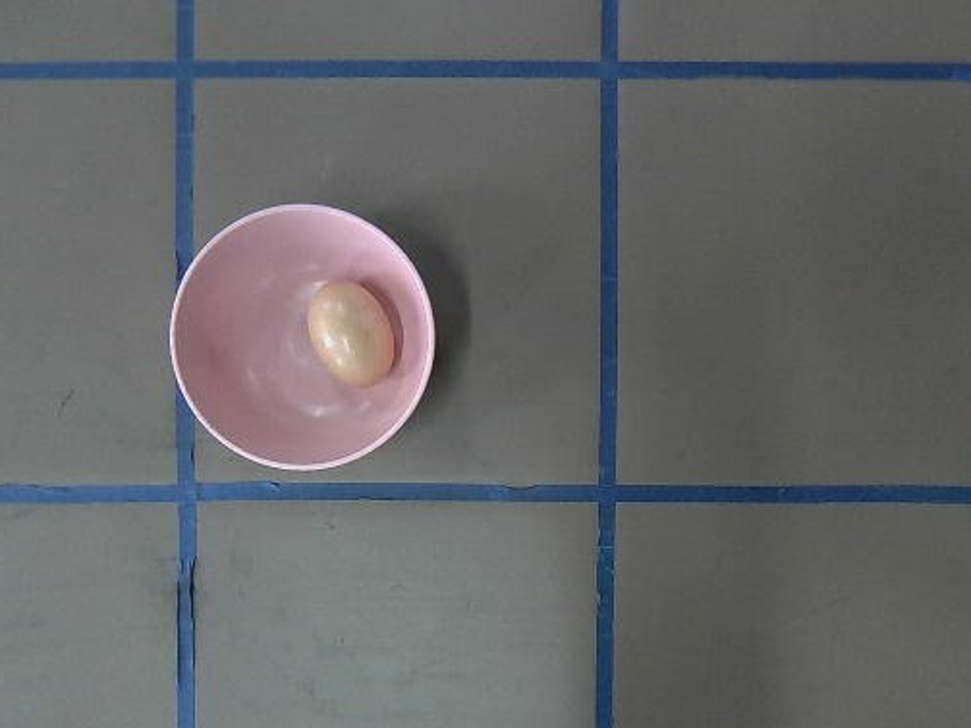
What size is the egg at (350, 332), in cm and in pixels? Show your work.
Real span: about 5.3 cm
Edges: (350, 282), (350, 383)
Span in the image = 383 - 282 = 101 px
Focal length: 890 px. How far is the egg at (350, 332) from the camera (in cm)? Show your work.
Distance = focal length * real span / span in the image = 890 * 5.3 / 101 = 46.7 cm
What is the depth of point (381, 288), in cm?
49.0
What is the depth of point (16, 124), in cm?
50.4
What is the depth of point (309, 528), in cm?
51.0
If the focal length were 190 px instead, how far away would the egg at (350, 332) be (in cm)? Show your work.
Distance = focal length * real span / span in the image = 190 * 5.3 / 101 = 10.0 cm
